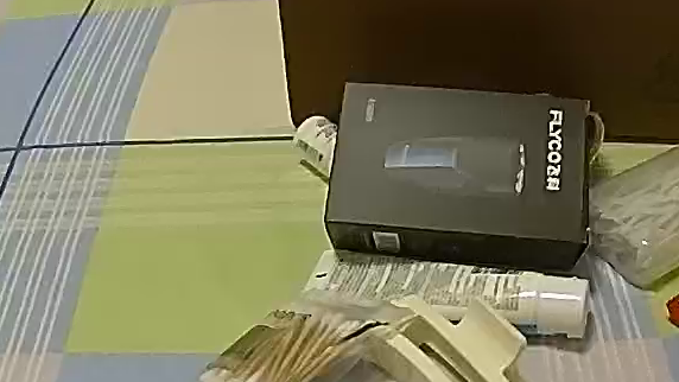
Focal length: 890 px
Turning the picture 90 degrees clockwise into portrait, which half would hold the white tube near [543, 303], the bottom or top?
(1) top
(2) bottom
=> (2)
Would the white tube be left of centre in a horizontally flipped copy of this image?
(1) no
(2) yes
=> (2)
